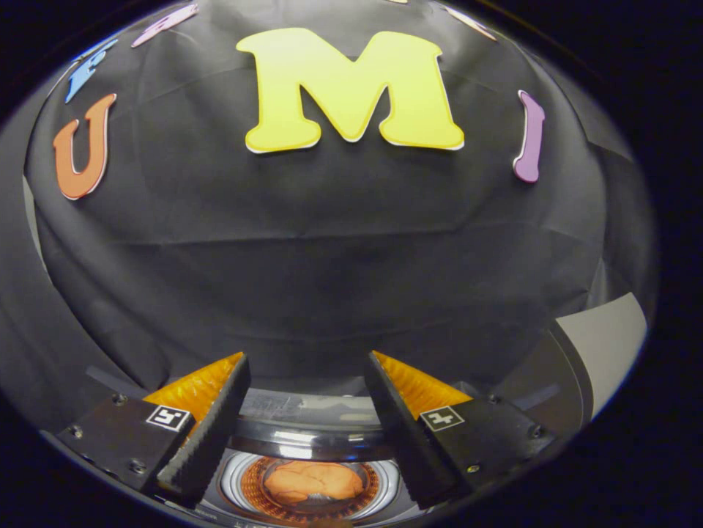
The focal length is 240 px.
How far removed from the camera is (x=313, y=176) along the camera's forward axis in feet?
0.915

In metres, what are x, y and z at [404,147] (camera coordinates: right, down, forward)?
(0.076, -0.173, 0.267)

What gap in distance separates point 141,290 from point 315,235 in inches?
15.82

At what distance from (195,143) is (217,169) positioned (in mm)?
61

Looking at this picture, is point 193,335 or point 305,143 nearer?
point 305,143

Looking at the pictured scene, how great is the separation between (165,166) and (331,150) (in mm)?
246

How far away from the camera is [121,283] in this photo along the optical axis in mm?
330

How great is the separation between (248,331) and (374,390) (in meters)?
0.336

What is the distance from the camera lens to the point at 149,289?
1.138 feet

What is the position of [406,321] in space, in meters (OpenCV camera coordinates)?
(0.101, 0.115, 0.400)

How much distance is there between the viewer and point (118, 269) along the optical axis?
0.314 meters

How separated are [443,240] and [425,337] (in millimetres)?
214

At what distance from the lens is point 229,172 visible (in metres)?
0.262

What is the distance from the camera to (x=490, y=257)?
0.361 metres

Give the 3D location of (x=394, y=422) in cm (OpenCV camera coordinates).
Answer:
(2.5, 8.5, 8.7)

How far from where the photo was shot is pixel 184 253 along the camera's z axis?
0.317 metres

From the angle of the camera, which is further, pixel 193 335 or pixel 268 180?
pixel 193 335

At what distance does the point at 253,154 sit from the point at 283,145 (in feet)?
0.139

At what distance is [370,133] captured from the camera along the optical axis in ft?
0.837

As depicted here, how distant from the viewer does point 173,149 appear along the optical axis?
22.5cm

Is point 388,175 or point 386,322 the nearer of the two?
point 388,175
